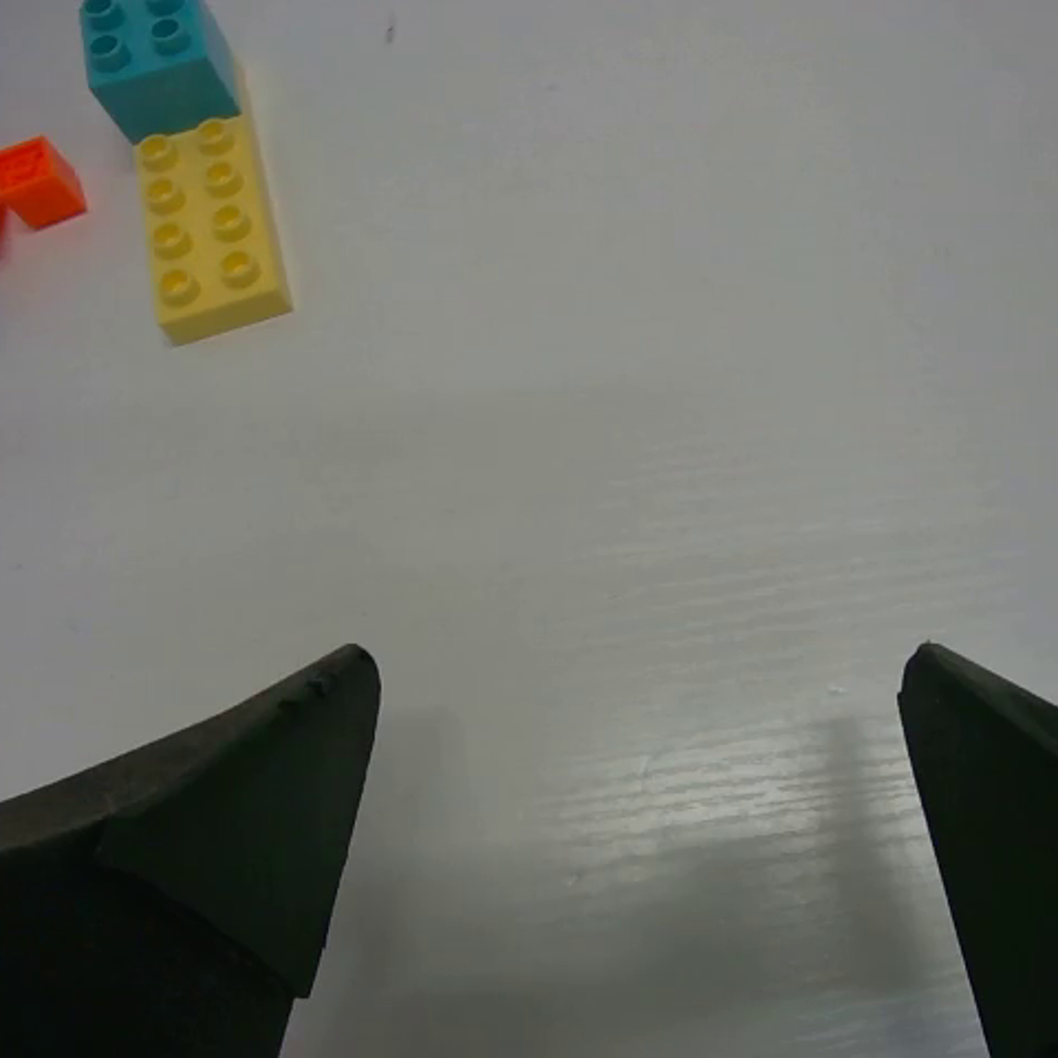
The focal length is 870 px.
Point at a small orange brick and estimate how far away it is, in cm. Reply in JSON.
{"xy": [38, 186], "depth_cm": 23.5}
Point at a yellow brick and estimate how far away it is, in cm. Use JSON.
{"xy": [214, 258], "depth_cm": 22.8}
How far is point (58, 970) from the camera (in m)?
0.068
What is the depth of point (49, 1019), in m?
0.068
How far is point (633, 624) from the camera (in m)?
0.194
